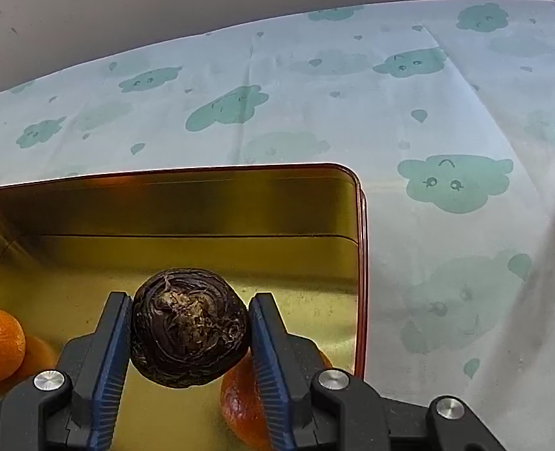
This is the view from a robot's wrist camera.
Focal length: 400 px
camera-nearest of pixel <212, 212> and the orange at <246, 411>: the orange at <246, 411>
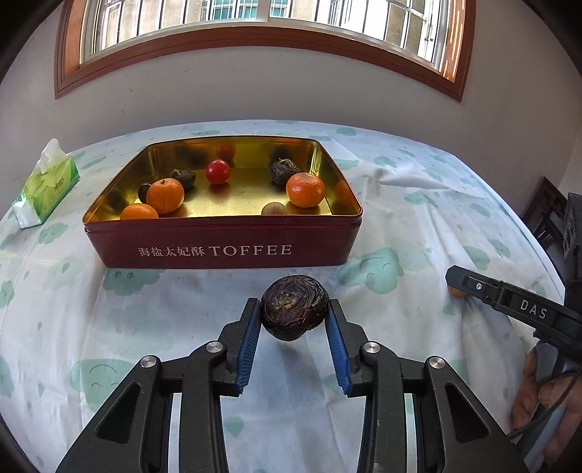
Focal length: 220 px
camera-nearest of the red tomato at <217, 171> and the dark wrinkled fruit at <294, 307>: the dark wrinkled fruit
